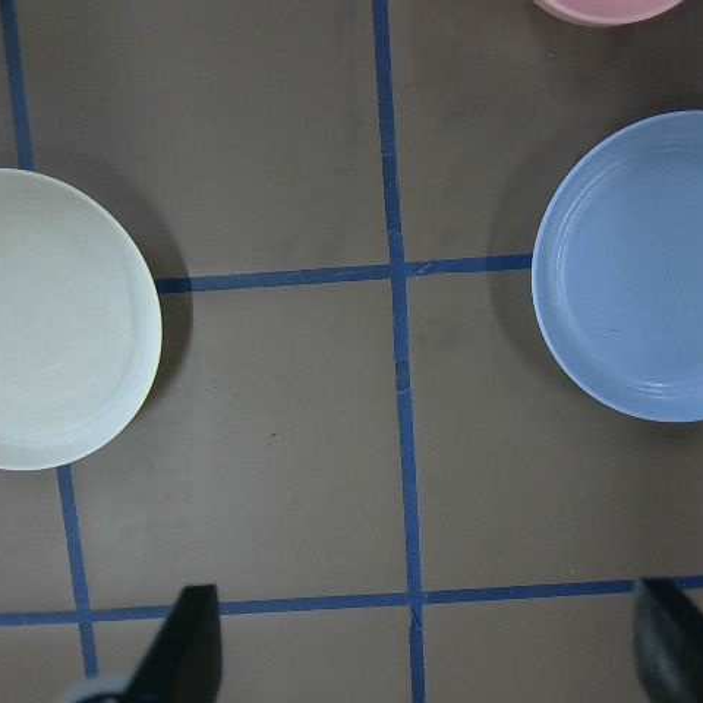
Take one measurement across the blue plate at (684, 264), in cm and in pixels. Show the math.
Real span ≈ 20.4 cm
Edges: (684, 112), (684, 422)
Span in pixels = 422 − 112 = 310 px
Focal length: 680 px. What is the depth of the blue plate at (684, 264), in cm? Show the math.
Distance = focal length × real span / span in pixels = 680 × 20.4 / 310 = 44.7 cm
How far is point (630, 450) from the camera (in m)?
0.484
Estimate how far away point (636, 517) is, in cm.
49.1
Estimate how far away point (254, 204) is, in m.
0.461
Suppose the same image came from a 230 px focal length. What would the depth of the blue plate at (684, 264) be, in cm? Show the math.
Distance = focal length × real span / span in pixels = 230 × 20.4 / 310 = 15.1 cm
